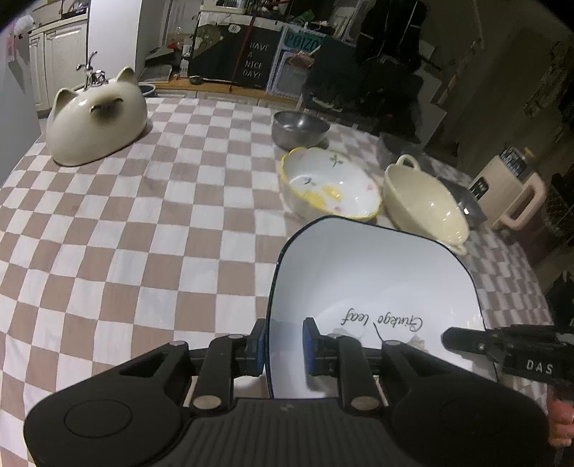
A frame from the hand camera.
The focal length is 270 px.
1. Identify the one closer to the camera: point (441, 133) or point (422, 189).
Point (422, 189), I think.
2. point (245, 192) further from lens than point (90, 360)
yes
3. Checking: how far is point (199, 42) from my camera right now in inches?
It's about 54.2 inches away.
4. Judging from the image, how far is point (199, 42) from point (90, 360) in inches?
Estimated: 83.0 inches.
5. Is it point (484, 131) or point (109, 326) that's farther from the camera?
Point (484, 131) is more distant.
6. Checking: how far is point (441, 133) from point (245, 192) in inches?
About 109.7 inches, straight-line.
